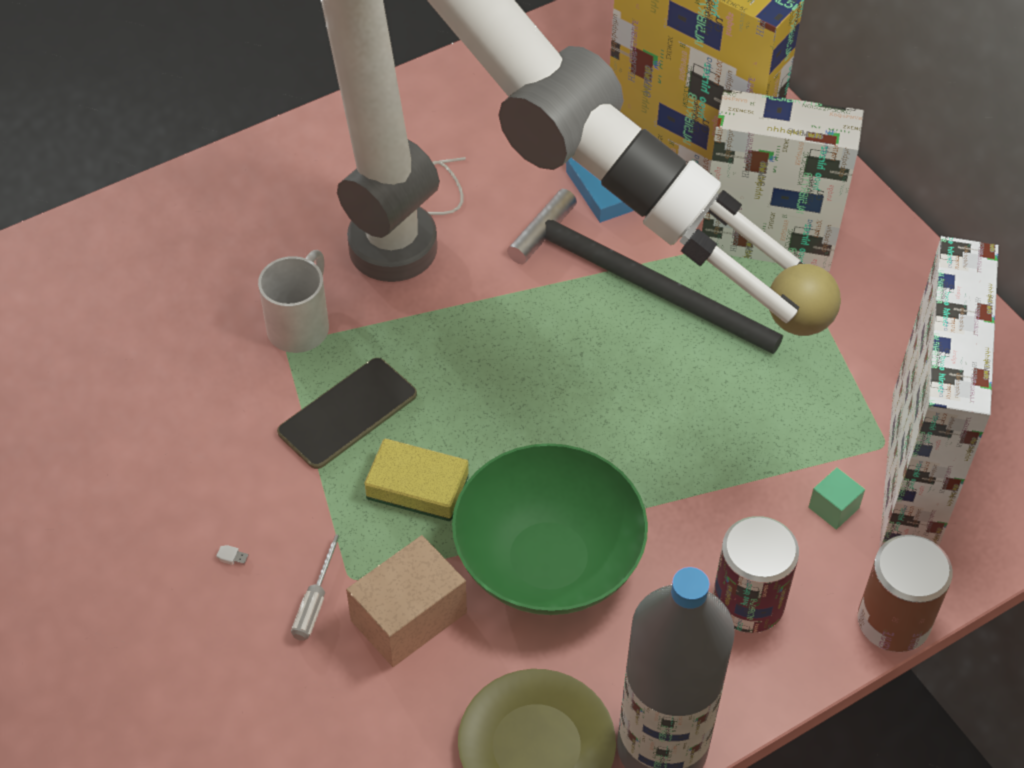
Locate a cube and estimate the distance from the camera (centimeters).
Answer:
(836, 498), 178.7 centimeters

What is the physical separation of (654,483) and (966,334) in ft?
1.249

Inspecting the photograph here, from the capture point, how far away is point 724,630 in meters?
1.458

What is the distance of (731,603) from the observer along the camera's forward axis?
5.586 feet

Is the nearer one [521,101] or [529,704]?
[521,101]

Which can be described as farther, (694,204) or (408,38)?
(408,38)

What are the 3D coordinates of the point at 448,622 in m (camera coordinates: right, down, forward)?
(-0.064, 0.239, 1.733)

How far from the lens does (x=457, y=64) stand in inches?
87.55

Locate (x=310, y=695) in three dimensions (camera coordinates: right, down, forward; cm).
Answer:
(-19.7, 30.5, 169.4)

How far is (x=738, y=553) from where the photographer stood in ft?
5.462

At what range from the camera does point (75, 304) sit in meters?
1.986

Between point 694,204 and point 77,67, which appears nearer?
point 694,204

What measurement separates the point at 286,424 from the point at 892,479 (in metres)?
0.645

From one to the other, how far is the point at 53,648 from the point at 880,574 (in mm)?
816

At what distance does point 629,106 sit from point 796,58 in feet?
0.841

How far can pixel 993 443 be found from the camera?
187.6cm

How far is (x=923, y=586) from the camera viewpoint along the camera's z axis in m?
1.644

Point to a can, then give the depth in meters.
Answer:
(756, 572), 1.652 meters

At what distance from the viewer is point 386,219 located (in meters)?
1.911
